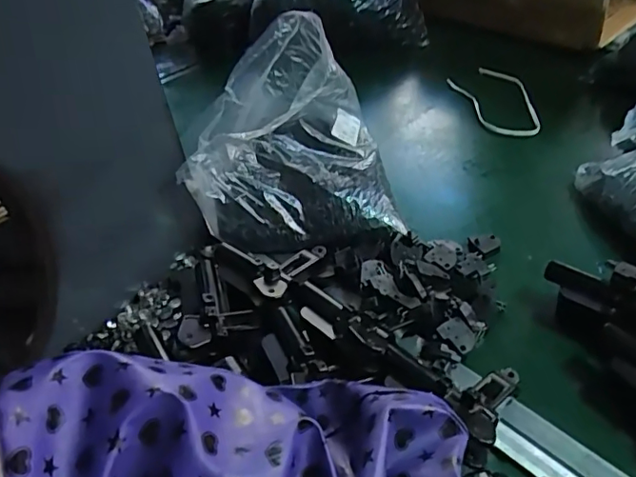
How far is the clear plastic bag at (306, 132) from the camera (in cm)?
49.9
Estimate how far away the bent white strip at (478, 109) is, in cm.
71.3
